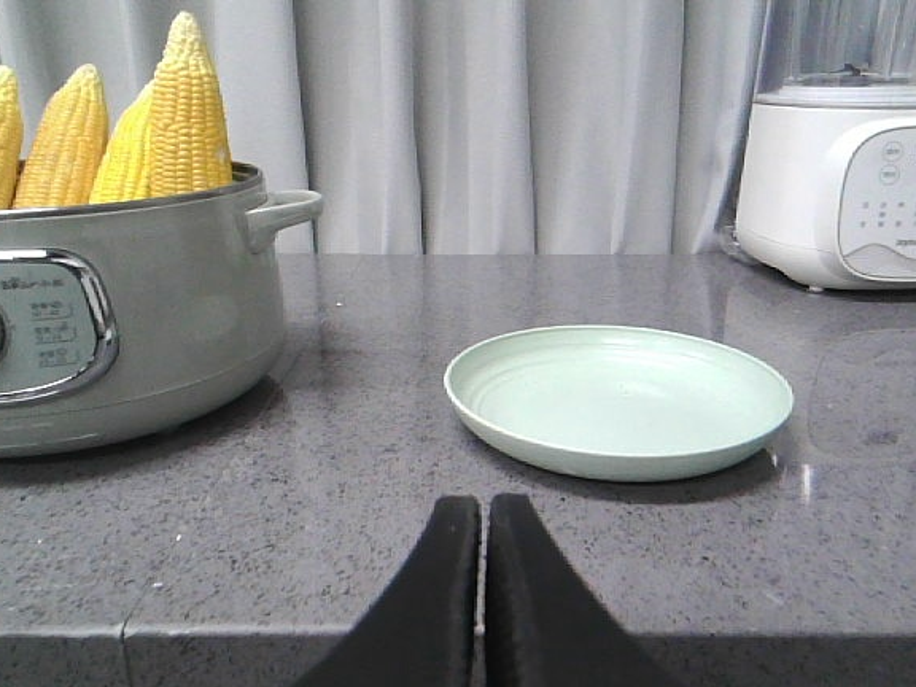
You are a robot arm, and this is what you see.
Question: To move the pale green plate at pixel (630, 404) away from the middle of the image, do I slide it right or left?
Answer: Right.

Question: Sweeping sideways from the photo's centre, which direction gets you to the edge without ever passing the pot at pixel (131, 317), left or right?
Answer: Right.

